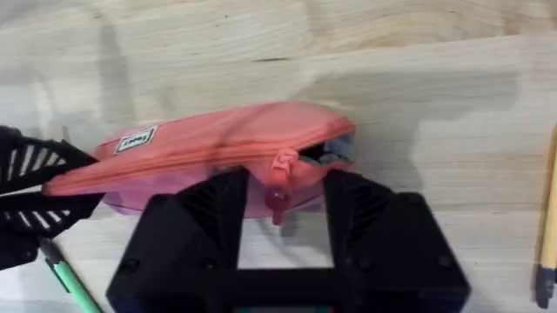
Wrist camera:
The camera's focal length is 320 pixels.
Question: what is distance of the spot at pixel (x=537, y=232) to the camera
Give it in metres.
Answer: 0.25 metres

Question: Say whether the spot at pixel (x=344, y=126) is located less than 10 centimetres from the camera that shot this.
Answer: No

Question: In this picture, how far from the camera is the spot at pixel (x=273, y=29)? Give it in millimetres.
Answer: 275 millimetres

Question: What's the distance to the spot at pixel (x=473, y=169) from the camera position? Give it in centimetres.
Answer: 26 centimetres

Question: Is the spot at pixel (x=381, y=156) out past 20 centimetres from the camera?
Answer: Yes

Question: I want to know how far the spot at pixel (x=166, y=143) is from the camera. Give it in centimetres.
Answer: 23 centimetres

